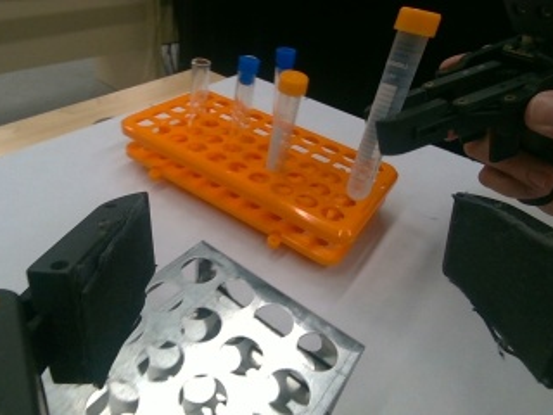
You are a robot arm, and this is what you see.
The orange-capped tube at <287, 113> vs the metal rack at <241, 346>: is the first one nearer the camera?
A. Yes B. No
B.
